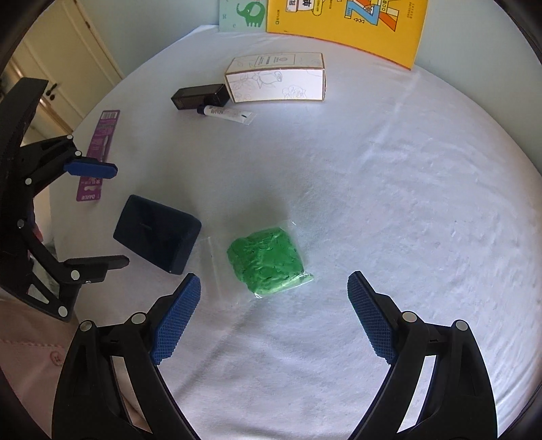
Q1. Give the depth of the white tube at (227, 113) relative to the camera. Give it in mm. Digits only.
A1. 212

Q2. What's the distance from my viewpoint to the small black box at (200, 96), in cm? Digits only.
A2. 21.4

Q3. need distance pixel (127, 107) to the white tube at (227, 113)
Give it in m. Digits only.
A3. 0.273

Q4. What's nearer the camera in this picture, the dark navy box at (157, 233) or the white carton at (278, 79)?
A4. dark navy box

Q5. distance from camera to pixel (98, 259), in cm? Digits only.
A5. 10.5

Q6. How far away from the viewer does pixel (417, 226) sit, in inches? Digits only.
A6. 5.8

